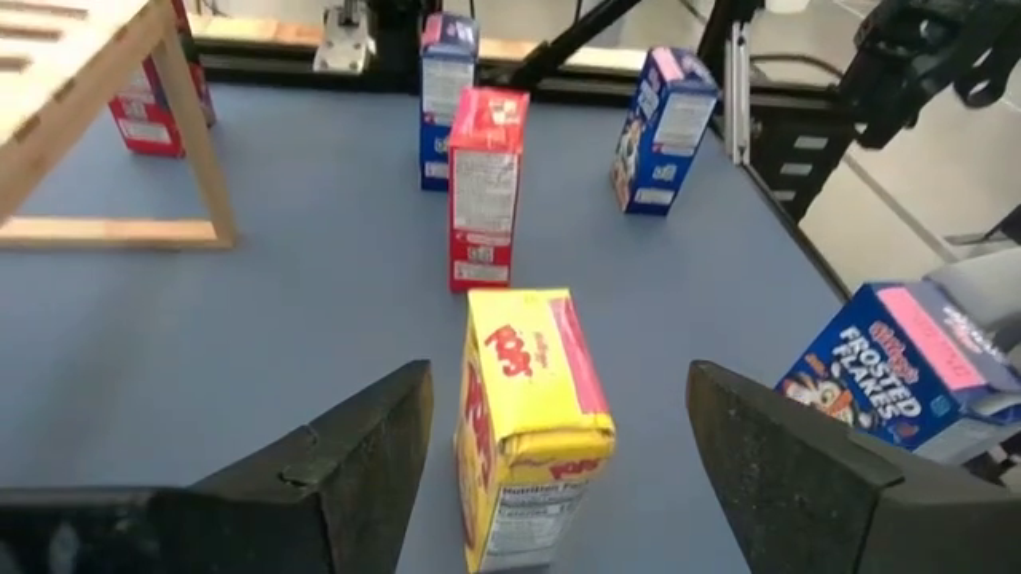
Should the camera pan left to bring the blue cereal box @ (x=675, y=98) to the centre of the shot?
(A) yes
(B) no
(B) no
To bring the blue cereal box @ (x=675, y=98) to the middle of the view, should the viewport pan right or left?
(A) right
(B) left
(A) right
